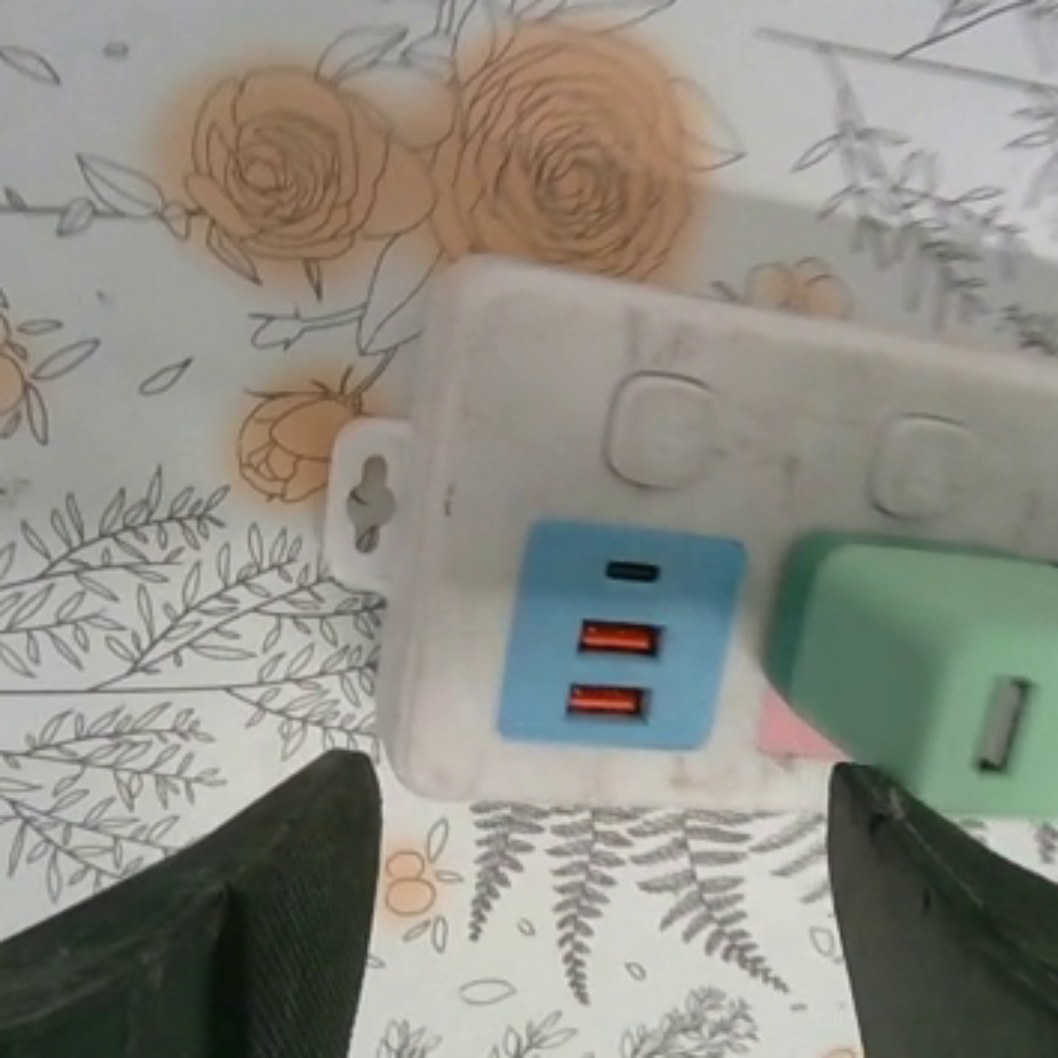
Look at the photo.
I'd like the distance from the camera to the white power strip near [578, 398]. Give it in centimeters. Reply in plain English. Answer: The white power strip near [578, 398] has a depth from the camera of 16.1 centimeters.
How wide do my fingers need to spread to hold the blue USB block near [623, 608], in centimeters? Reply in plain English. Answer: A grasp on the blue USB block near [623, 608] requires a jaw opening of about 3.3 centimeters.
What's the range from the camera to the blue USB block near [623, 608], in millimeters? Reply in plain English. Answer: The z-distance from the camera to the blue USB block near [623, 608] is 171 millimeters.
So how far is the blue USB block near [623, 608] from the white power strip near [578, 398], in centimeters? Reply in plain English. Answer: The segment joining the blue USB block near [623, 608] and the white power strip near [578, 398] has a length of 3.1 centimeters.
